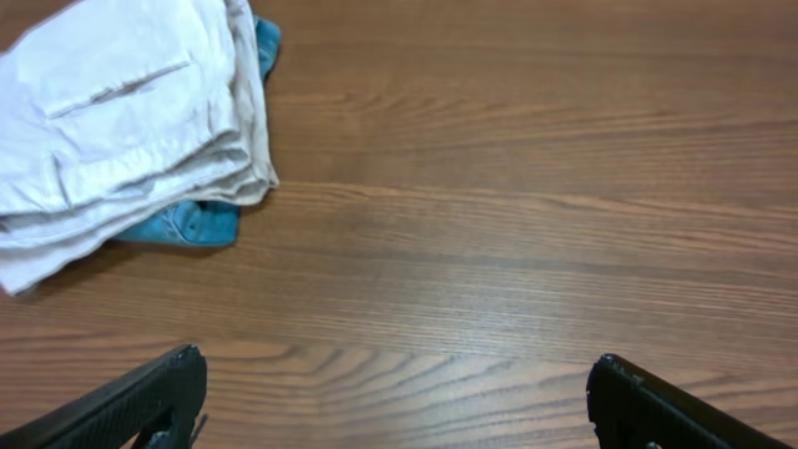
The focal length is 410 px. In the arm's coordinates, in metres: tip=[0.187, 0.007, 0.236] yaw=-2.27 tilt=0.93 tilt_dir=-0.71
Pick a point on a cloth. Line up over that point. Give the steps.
Cloth: pixel (134, 136)
Where the gripper would land: (392, 415)
Error right in the picture ~ -0.228 m
Error up in the picture ~ 0.216 m
Picture right, in the arm's axes = (cos(yaw), sin(yaw)) = (cos(-2.27), sin(-2.27)) = (-0.644, -0.765)
Picture up, in the arm's axes = (-sin(yaw), cos(yaw)) = (0.765, -0.644)
Move = error right * picture right + error up * picture up = -0.228 * (-0.644, -0.765) + 0.216 * (0.765, -0.644) = (0.312, 0.035) m
New position = tip + move = (0.187, 0.007) + (0.312, 0.035) = (0.499, 0.042) m
Distance to move = sqrt(0.312**2 + 0.035**2) = 0.314 m
Lined up before the move (within 0.02 m)? 0.314 >= 0.02, so no
